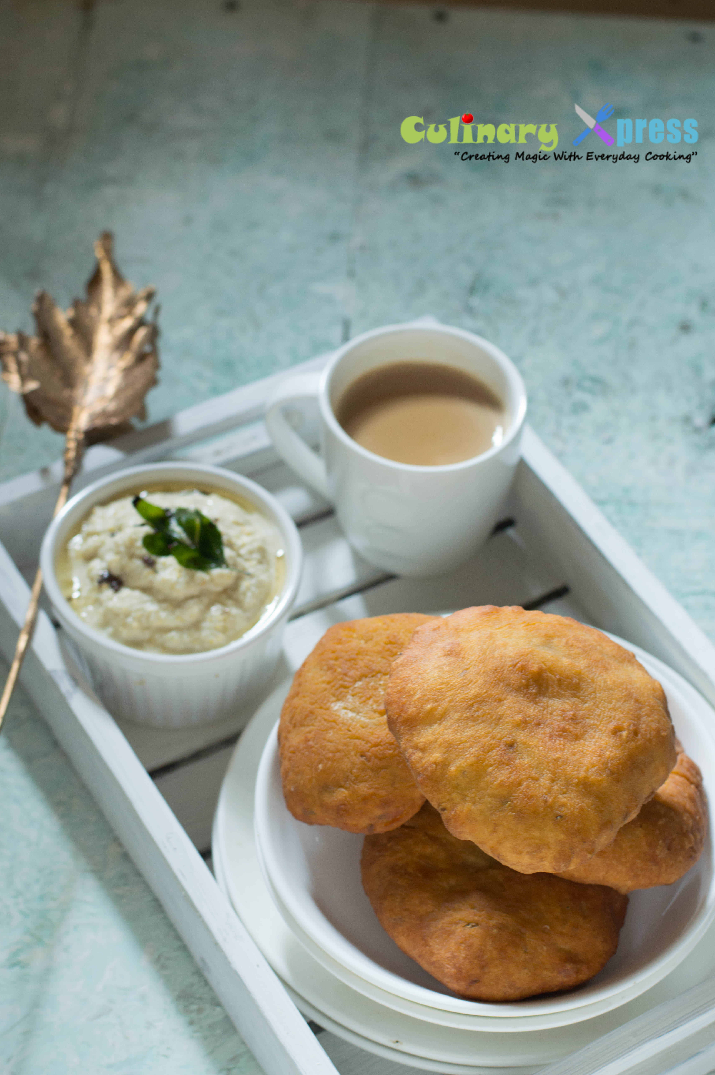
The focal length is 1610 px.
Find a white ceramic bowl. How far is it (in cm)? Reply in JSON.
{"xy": [171, 672], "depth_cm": 58.2}
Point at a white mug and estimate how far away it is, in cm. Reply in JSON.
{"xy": [399, 490], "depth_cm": 60.8}
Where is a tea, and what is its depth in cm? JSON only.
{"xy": [423, 413], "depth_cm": 65.1}
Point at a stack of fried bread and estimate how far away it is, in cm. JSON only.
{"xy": [495, 789], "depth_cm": 49.1}
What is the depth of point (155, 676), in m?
0.587
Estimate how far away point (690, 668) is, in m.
0.592
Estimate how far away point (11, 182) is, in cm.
85.4
